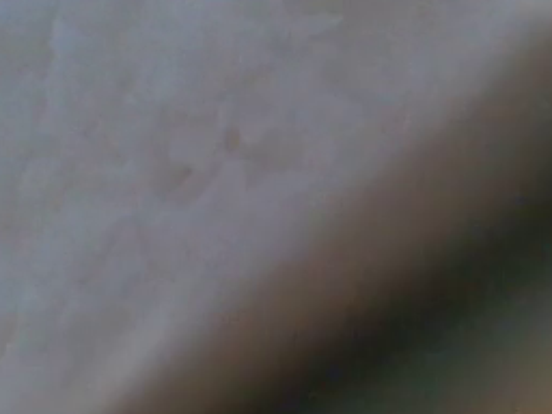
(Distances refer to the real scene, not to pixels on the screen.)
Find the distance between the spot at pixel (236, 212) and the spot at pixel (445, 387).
3.2 in
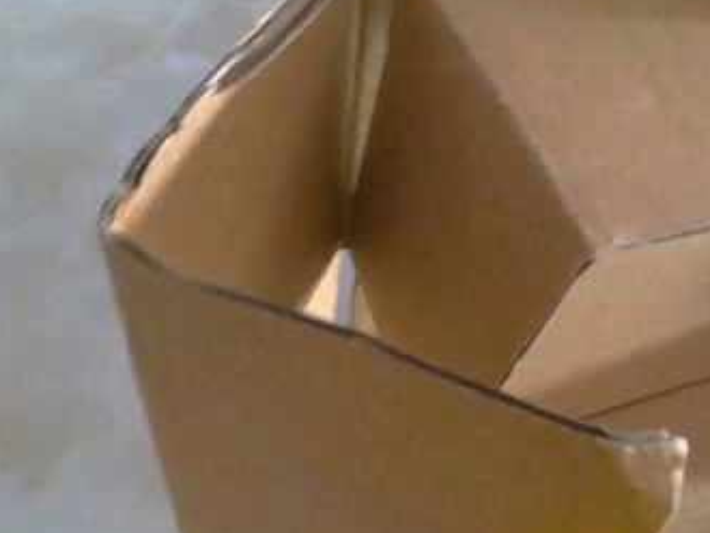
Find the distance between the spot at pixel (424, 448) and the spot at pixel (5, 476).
6.6 in
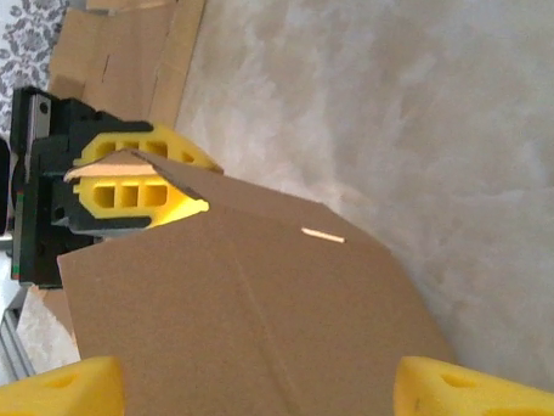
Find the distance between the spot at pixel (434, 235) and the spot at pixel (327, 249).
3.7 in
